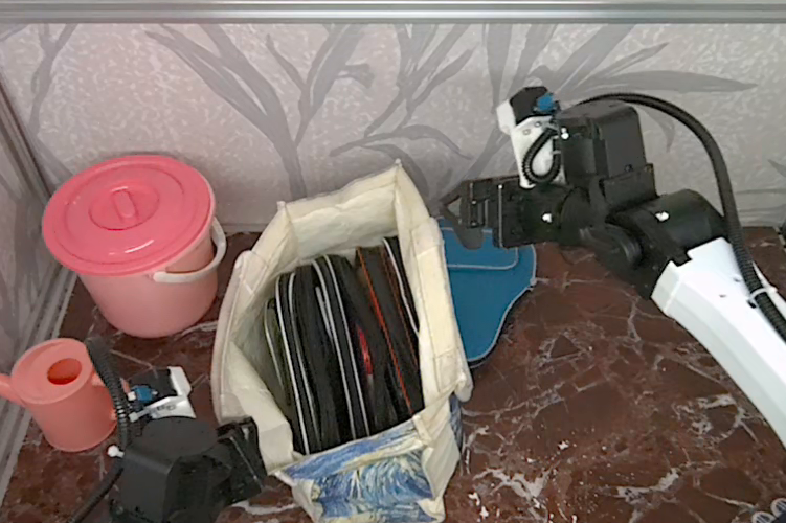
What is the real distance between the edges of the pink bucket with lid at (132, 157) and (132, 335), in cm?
24.6
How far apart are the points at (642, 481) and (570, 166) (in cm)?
48.6
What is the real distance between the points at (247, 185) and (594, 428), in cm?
63.3
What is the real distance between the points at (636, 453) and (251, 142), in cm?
69.6
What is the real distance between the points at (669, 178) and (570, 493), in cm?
53.9
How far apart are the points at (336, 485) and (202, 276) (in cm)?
35.2
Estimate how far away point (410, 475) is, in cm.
84.6
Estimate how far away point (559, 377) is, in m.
1.057
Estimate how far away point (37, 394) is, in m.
0.905
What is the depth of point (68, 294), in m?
1.168
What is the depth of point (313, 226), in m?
0.911
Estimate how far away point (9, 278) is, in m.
1.136
